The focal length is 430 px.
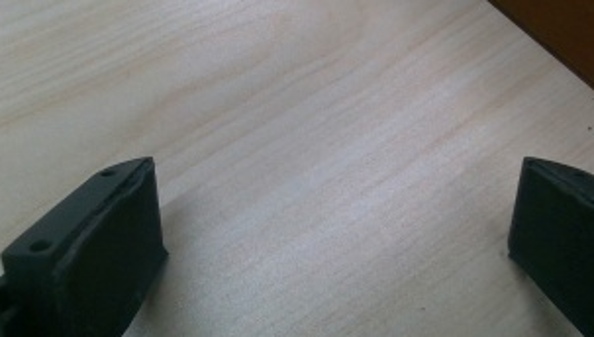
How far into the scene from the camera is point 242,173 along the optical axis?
4.80 inches

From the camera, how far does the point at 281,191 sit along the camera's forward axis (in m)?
0.12

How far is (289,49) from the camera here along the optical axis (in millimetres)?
142

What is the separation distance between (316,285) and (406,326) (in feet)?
0.08

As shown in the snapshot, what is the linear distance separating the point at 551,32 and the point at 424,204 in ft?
0.24

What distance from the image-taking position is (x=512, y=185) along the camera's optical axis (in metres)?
0.12

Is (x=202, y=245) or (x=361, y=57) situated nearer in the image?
(x=202, y=245)

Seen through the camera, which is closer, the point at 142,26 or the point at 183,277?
the point at 183,277

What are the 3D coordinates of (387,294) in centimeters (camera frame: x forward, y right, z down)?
(10.8, 2.3, 3.2)

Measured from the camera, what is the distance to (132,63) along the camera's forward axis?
139 mm

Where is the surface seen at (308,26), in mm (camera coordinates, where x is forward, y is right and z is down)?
(147, 4, -50)

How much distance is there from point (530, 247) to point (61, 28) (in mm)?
157

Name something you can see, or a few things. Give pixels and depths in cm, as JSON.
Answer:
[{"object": "table", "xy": [269, 114], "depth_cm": 13.0}]

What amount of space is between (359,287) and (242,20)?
0.319 feet

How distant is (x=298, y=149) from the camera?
125mm

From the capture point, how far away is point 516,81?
13.7cm

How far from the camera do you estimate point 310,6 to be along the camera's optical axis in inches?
5.94
